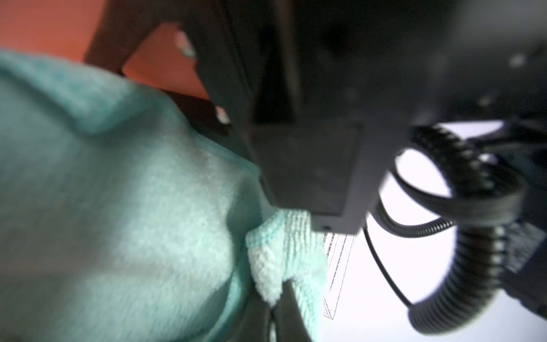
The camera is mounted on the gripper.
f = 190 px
Looking at this photo, what's the depth of the spot at pixel x=384, y=326? approx. 511 mm
what's the real distance the spot at pixel x=384, y=326 to the spot at pixel x=256, y=326 approx. 648 mm
Distance of the spot at pixel x=256, y=326 from the lens? approx. 61 mm
Let me know the depth of the spot at pixel x=266, y=327. approx. 62 mm
Quick one: depth of the spot at pixel x=456, y=139? approx. 60 mm
How far does the spot at pixel x=456, y=139 sit from the spot at pixel x=354, y=317? approx. 601 mm
Which is farther from the spot the photo was taken from, the spot at pixel x=354, y=317 or the spot at pixel x=294, y=310? the spot at pixel x=354, y=317
